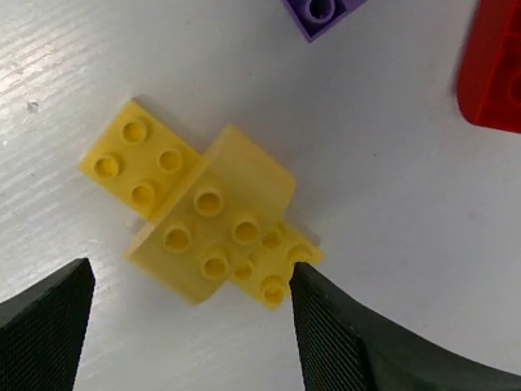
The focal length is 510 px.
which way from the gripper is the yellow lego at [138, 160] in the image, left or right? left
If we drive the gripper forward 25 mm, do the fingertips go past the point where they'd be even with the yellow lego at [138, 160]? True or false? false
